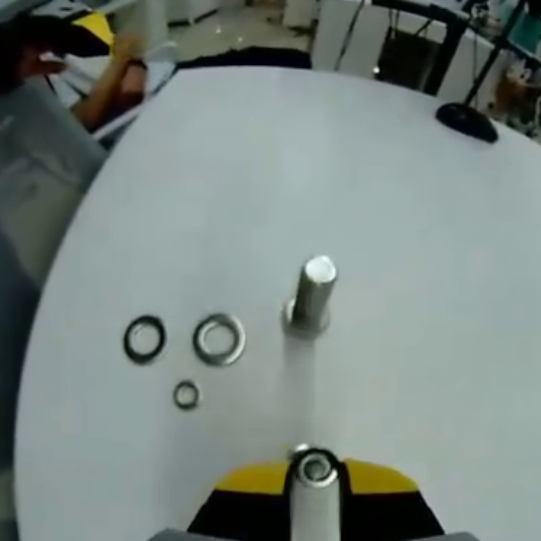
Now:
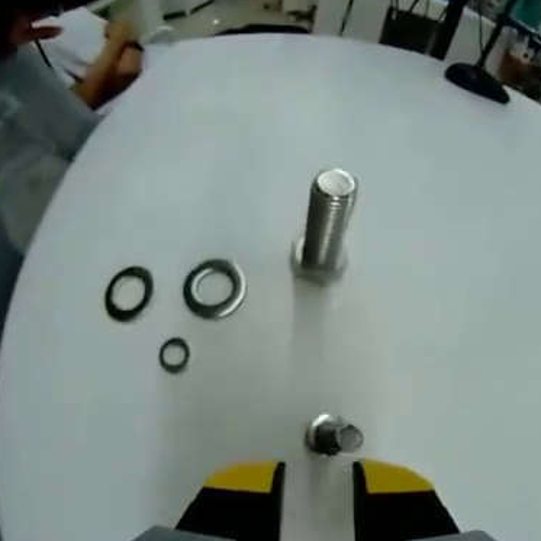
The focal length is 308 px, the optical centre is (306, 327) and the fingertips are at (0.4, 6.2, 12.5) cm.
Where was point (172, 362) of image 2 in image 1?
[184, 401]
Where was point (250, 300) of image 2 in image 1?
[249, 351]
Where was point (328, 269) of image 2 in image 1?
[314, 328]
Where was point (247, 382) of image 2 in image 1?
[247, 419]
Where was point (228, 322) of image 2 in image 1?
[231, 369]
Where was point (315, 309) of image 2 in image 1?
[304, 360]
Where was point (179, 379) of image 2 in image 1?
[190, 415]
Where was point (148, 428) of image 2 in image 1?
[164, 454]
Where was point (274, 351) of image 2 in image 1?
[270, 396]
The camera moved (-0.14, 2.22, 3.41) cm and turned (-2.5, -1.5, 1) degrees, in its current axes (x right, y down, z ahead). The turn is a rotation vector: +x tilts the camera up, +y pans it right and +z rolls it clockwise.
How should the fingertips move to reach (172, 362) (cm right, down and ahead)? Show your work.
Match in image 1: (184, 401)
Lens distortion: too large to triangulate
Estimated depth ≈ 15.1 cm
Right of the camera ≈ -7.1 cm
Down from the camera ≈ 1.8 cm
From the fingertips = (right, down, depth) - fingertips = (-7.1, 1.8, 15.1) - (0.4, 6.2, 12.5) = (-7.5, -4.4, 2.6) cm
Between the fingers? no
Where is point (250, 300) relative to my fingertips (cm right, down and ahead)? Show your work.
Match in image 1: (249, 351)
Lens distortion: small
With the camera's turn undone = (249, 351) rotated by (2.5, 1.5, -1) degrees = (258, 338)
Shift in y = 338 - 300 = 38 px
Pixels from centre = 338 - 327 = 11 px
Depth = (focal length * move down - pixels from centre * move ahead) / shift = (308 * 2.22 - 11 * 3.41) / 38 = (683.76 - 37.51) / 38 = 646.25 / 38 = 17.0 cm
Right of the camera = (x - centre x) * depth / focal length = (250 - 306) * 17.0 / 308 = -3.1 cm
Down from the camera = (y - centre y) * depth / focal length = (300 - 327) * 17.0 / 308 = -1.5 cm
From the fingertips = (right, down, depth) - fingertips = (-3.1, -1.5, 17.0) - (0.4, 6.2, 12.5) = (-3.5, -7.7, 4.5) cm
Between the fingers? no
